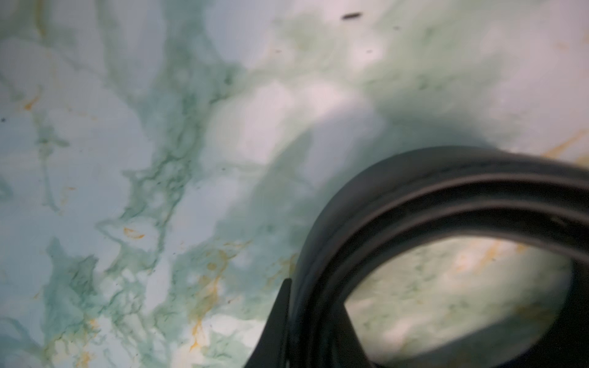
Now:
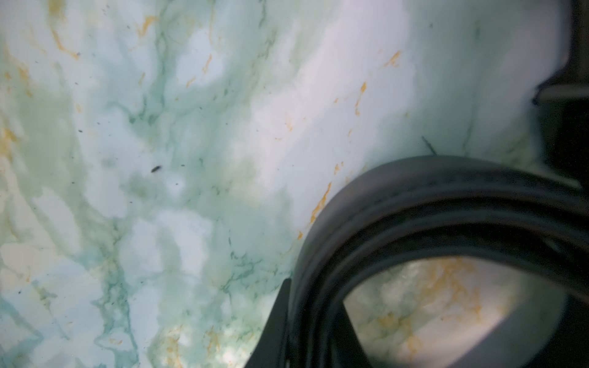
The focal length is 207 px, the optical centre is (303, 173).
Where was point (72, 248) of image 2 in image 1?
[136, 85]
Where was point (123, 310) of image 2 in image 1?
[170, 197]
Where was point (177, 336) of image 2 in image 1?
[233, 252]
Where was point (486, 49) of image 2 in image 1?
out of view
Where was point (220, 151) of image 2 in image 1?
[465, 30]
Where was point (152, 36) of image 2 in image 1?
out of view
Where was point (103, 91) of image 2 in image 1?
out of view
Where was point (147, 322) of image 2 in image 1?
[198, 224]
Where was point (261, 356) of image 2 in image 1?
on the gripper
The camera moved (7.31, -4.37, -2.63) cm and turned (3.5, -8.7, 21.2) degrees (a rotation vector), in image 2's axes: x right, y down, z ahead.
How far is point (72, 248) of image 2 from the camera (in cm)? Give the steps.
In image 1: (136, 85)
Lens distortion: small
Without the rotation = (136, 85) rotated by (-3.5, 8.7, -21.2) degrees = (169, 160)
Parallax in x = 169 - 72 = 97 px
Pixels from centre = 169 - 303 = -134 px
Depth = (focal length × move right - pixels from centre × move ahead) / parallax = (207 × 7.31 - (-134) × (-2.63)) / 97 = (1513.17 - 352.42) / 97 = 1160.75 / 97 = 12.0 cm
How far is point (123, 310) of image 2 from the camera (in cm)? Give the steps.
In image 1: (170, 197)
Lens distortion: small, but non-square pixels can throw off triangulation
Depth ≈ 12.6 cm
